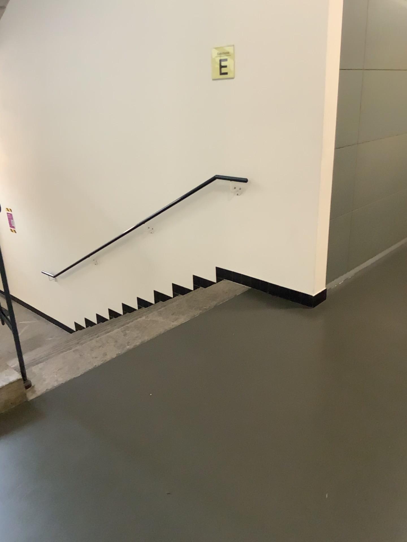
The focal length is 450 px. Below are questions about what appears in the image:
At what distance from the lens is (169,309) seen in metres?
3.40

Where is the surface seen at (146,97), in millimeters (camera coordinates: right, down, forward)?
(-491, -1464, 3922)

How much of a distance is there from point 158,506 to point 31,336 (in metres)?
1.46

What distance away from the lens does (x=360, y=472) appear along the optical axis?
6.07 feet

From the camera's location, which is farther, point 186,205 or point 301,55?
point 186,205

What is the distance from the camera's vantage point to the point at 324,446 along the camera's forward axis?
1.99 m

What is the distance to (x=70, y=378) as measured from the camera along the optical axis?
99.9 inches

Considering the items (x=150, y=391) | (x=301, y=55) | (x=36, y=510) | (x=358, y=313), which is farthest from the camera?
(x=358, y=313)

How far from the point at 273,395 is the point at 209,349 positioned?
1.91 ft

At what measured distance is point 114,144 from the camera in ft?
14.5

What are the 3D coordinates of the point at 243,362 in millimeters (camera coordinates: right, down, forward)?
(242, 570, 2641)

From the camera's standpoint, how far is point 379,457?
1.92 m

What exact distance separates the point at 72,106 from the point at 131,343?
9.75 feet

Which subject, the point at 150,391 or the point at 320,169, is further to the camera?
the point at 320,169

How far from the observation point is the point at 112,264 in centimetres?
495

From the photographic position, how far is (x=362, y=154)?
3.54 m

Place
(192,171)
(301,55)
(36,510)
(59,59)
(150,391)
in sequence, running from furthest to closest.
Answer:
(59,59), (192,171), (301,55), (150,391), (36,510)

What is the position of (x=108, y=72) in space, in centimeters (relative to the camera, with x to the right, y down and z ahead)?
(-88, -180, 418)

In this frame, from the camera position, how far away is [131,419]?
7.22ft

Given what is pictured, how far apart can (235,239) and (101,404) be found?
183 cm

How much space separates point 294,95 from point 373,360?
173cm

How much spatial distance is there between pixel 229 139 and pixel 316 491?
2484 mm
